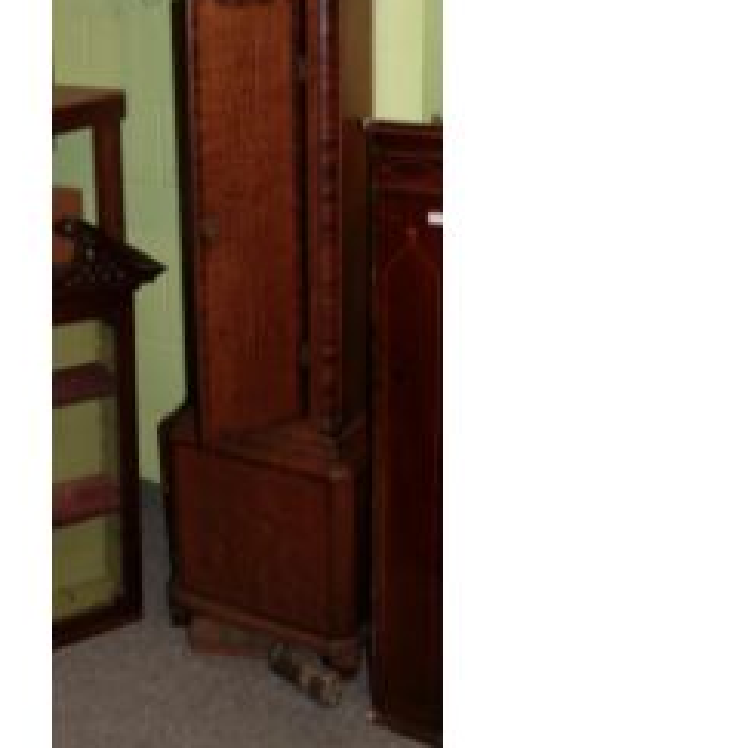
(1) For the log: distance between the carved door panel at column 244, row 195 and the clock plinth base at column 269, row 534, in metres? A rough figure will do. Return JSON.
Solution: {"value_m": 0.7}
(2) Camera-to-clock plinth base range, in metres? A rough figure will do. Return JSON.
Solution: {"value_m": 4.2}
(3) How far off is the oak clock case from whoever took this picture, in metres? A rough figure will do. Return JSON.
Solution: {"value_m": 4.1}
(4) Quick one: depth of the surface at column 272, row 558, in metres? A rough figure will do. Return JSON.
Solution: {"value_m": 4.2}
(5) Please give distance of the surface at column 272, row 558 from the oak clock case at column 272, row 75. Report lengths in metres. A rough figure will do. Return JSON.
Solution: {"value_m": 1.0}
